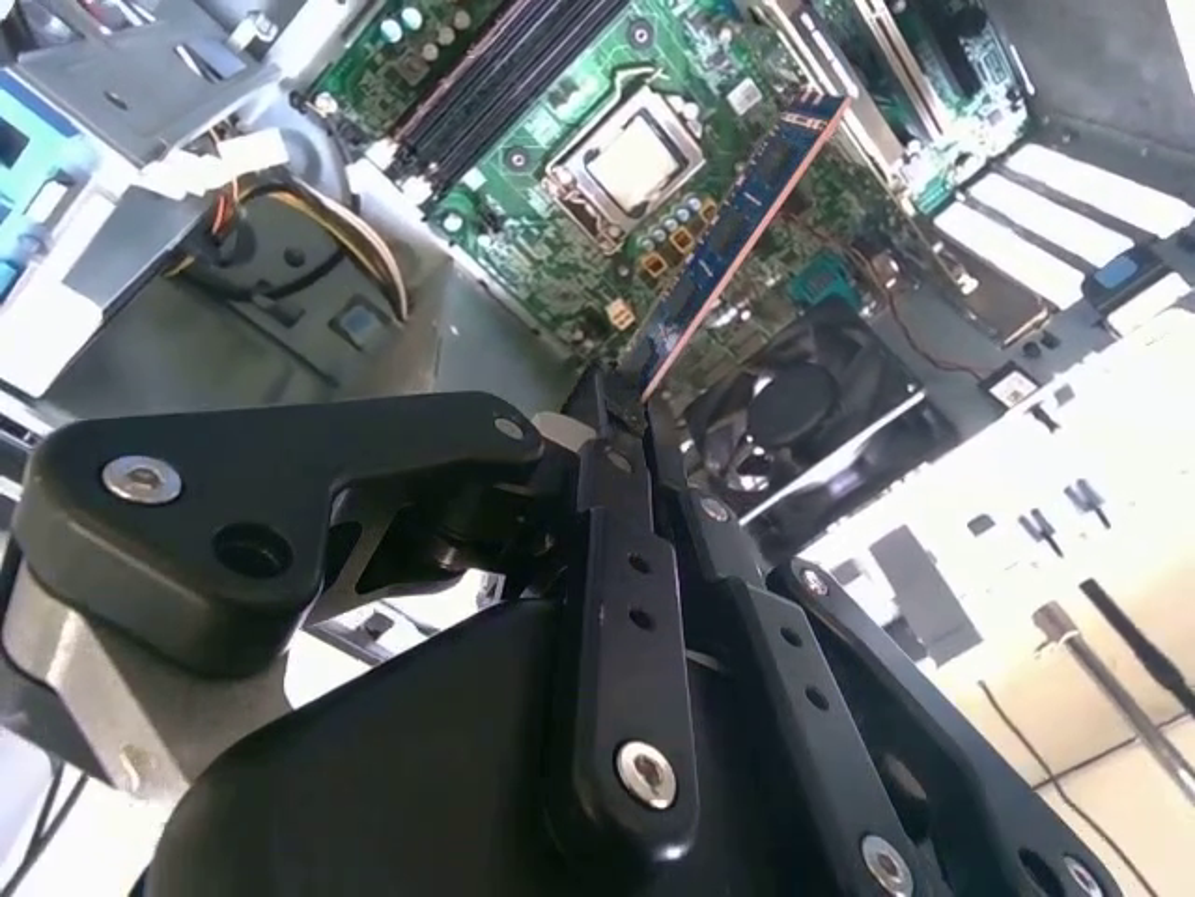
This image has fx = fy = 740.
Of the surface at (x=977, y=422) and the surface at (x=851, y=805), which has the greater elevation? the surface at (x=851, y=805)
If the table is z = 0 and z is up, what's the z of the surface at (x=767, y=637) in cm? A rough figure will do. 30 cm
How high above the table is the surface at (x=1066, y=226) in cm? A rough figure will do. 7 cm
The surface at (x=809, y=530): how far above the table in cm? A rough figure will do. 15 cm
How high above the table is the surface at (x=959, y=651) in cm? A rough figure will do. 13 cm
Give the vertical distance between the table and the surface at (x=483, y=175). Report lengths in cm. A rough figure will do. 0 cm
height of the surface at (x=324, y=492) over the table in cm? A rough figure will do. 29 cm
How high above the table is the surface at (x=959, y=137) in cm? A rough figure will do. 0 cm
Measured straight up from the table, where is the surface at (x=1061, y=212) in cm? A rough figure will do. 6 cm
